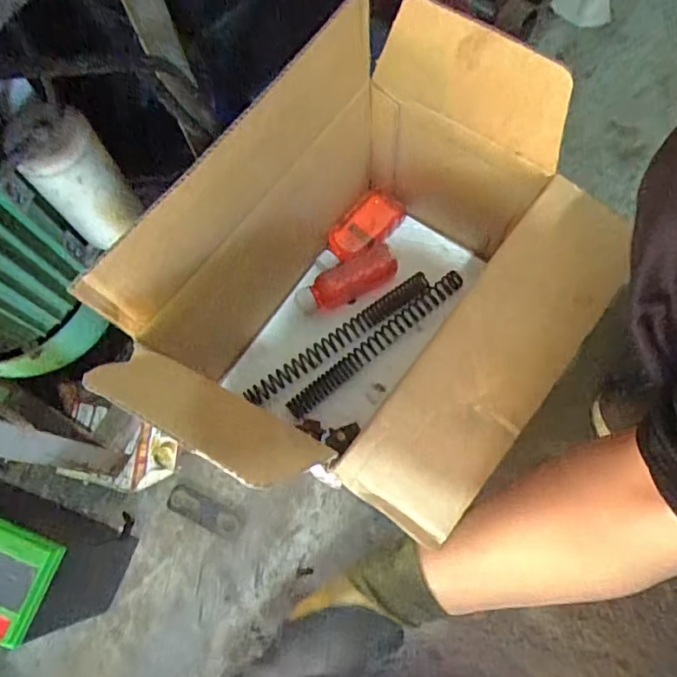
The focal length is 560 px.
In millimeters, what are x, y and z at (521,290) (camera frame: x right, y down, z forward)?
(145, -38, 442)

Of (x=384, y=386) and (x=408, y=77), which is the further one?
(x=384, y=386)

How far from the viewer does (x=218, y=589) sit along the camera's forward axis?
57.7 cm

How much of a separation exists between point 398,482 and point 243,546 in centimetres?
26.1

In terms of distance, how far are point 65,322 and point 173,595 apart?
0.30 meters

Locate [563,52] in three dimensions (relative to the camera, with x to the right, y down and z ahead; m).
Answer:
(0.304, -0.386, 0.750)

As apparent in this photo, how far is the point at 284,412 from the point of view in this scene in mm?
604

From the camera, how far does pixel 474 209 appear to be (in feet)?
1.96

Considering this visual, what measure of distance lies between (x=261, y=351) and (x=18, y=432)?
26.5 cm

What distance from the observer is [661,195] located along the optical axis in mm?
306

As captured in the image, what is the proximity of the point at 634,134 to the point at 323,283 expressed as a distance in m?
0.46

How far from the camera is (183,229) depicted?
417 mm

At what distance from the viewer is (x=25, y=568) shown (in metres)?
0.43

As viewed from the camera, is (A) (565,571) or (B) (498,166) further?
(B) (498,166)

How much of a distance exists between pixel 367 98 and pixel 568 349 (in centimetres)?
29.4

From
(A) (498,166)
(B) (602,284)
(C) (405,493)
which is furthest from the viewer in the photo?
(A) (498,166)

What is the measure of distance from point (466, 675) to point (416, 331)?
1.149 ft

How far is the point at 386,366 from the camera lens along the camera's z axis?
24.60 inches

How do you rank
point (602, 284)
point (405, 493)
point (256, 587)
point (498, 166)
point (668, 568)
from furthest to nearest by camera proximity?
point (256, 587) → point (498, 166) → point (602, 284) → point (405, 493) → point (668, 568)

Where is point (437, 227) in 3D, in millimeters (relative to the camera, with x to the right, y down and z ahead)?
(119, -134, 672)

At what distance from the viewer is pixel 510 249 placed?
451mm

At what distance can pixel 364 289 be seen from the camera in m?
0.63

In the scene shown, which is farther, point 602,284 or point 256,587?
point 256,587
